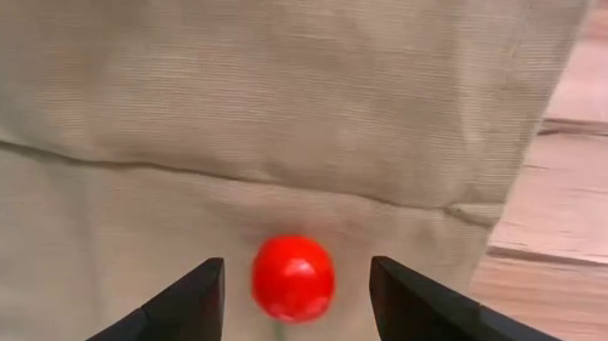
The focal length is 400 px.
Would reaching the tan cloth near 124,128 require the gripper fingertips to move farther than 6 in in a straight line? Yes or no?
No
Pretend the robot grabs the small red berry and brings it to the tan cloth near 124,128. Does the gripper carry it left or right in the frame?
Left
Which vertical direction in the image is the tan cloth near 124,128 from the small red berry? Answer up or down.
Up
